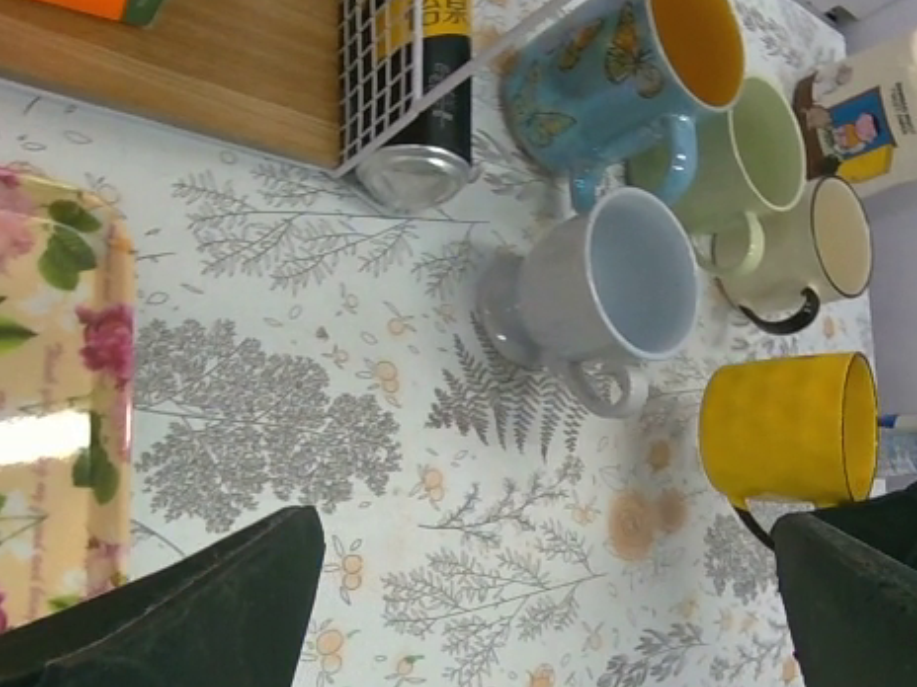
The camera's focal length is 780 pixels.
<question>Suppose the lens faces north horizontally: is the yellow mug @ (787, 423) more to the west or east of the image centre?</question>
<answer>east</answer>
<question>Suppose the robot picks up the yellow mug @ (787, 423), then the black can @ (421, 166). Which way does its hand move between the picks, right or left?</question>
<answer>left</answer>
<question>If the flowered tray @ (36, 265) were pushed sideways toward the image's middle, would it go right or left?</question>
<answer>right</answer>
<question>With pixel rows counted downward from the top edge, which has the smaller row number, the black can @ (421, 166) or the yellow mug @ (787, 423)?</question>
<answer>the black can</answer>
